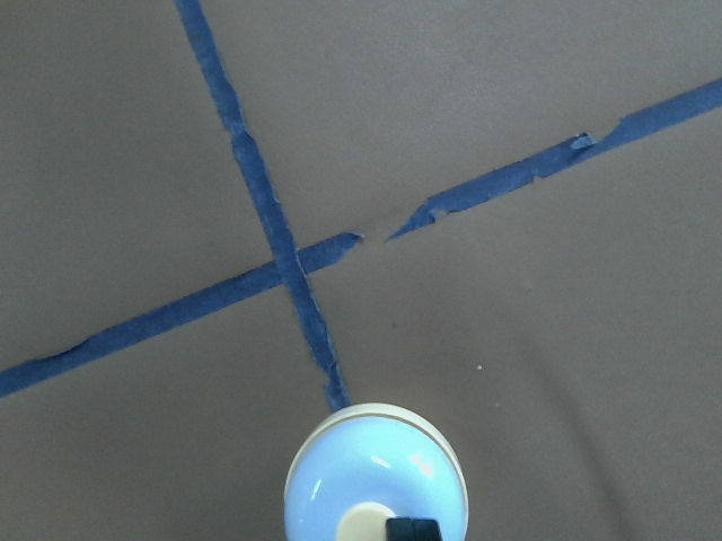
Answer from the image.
Along the camera's viewing axis, the surface at (698, 335) is 190 millimetres out.
A string stretched from the surface at (527, 77) to the surface at (646, 67) would measure 45 millimetres.
The range from the camera to the surface at (627, 364) is 192 millimetres.
